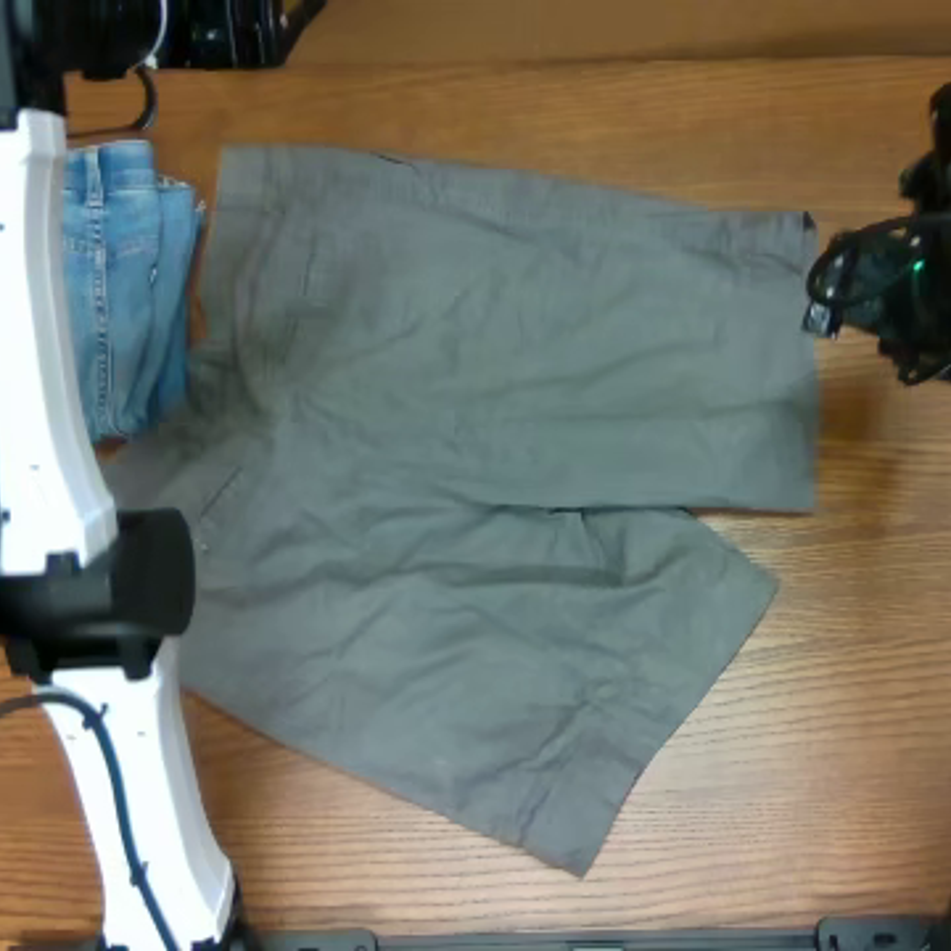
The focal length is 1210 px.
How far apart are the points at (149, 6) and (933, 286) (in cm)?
44.5
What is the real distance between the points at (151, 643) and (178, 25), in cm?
29.8
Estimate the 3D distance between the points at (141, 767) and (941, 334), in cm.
51.7
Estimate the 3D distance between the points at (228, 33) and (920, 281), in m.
0.407
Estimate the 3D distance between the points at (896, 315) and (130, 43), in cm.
46.0
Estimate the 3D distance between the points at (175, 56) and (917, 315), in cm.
44.1
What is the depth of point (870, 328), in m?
0.744
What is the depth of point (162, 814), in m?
0.627
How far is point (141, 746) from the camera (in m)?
0.605
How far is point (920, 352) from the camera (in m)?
0.756
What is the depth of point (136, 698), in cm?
58.9
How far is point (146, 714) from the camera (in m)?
0.597
